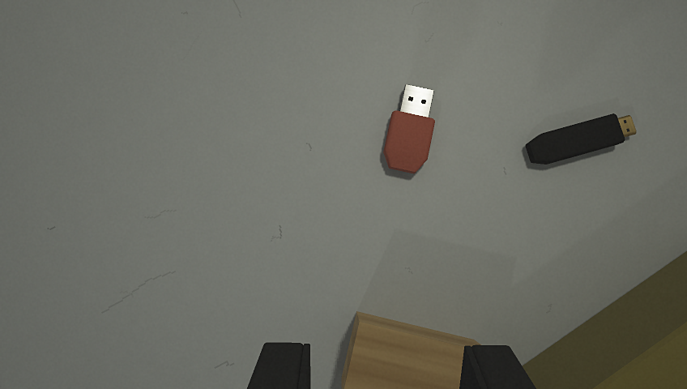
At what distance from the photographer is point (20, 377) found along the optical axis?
0.179 meters

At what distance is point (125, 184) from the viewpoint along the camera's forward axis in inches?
7.40

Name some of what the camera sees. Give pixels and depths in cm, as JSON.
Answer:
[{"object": "block", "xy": [402, 356], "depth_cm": 15.6}, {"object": "plug", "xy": [410, 130], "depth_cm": 18.4}]

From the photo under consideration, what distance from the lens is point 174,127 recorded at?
0.191 m

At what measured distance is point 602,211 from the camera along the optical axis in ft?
0.618

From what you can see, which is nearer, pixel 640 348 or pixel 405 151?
pixel 640 348

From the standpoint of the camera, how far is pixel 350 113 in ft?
0.630

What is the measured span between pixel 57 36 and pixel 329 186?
5.14 inches

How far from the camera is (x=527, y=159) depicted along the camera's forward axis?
0.191m

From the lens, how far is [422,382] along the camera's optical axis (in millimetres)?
155

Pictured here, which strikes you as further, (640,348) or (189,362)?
(189,362)

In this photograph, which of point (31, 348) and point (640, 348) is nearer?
point (640, 348)

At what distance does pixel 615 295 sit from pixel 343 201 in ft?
0.375

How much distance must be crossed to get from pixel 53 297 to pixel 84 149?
6.0 centimetres

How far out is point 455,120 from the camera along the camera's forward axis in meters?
0.192

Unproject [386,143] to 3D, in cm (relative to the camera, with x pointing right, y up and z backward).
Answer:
(1.7, 2.0, -18.4)

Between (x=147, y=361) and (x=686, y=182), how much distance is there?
227 mm

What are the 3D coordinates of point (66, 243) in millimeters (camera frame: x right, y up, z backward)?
(-111, -20, -185)
